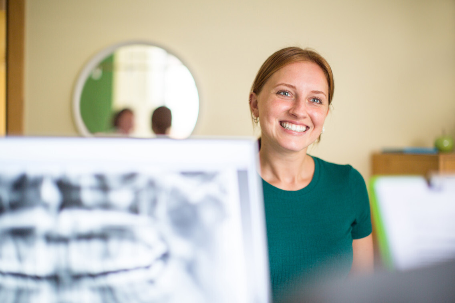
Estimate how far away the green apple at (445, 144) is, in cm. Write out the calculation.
Edge pixels: (434, 143), (453, 143)
Physical size ≈ 14.5 cm
Size in the image = 453 - 434 = 19 px
Focal length ≈ 340 px
Distance = focal length × physical size / size in the image = 340 × 14.5 / 19 = 259.5 cm
